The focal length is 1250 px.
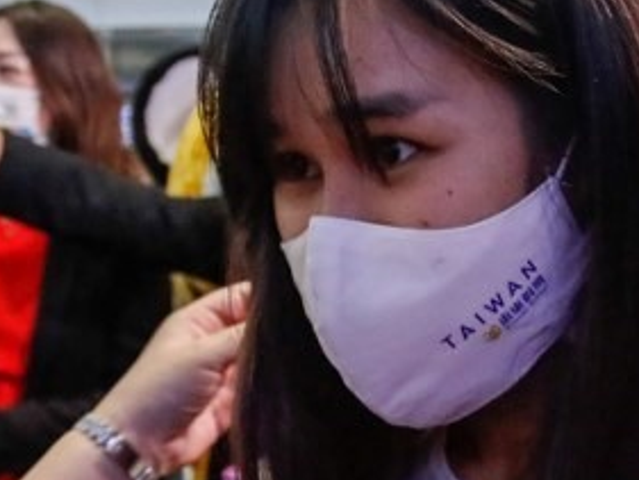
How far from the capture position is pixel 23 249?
1.39 m

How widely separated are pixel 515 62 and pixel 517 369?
5.9 inches

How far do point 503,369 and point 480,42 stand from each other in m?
0.16

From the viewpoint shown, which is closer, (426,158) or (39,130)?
(426,158)

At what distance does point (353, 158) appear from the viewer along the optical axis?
0.62 m

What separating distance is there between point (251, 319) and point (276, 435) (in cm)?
7

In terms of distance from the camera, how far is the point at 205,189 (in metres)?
1.50

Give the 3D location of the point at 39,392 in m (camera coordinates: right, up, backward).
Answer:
(-0.30, -0.17, -1.33)

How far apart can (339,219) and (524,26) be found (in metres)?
0.12

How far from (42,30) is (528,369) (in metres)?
1.05

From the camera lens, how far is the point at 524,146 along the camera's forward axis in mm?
626

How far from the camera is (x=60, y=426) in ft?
4.02

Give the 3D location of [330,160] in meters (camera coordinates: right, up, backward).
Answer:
(0.00, 0.04, -0.63)

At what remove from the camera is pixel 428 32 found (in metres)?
0.60

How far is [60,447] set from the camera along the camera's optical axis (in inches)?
30.3

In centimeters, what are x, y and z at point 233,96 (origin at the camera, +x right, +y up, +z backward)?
(-5, 8, -67)

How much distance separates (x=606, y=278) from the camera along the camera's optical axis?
62 centimetres

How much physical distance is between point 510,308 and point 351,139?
0.11 m

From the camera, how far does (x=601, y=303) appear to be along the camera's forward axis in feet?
2.03
